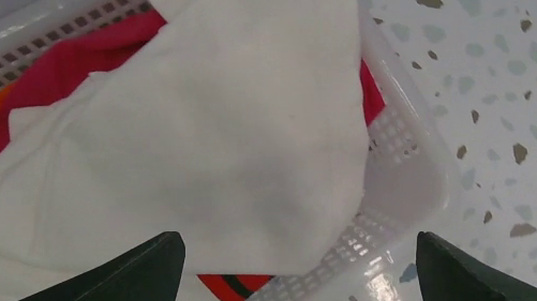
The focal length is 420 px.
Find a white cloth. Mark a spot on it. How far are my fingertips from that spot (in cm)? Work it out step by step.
Where the fingertips would meet: at (297, 244), depth ≈ 14.8 cm
White cloth: at (224, 138), depth ≈ 23.4 cm
Forward = object depth − fingertip depth = 23.4 − 14.8 = 8.6 cm
Right of the fingertips ≈ -4.6 cm
Down from the fingertips ≈ -4.5 cm
Total distance = √(forward² + right² + down²) = √(8.6² + (-4.6)² + (-4.5)²) = 10.7 cm
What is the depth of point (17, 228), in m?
0.236
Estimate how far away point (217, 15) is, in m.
0.235
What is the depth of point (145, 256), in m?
0.117
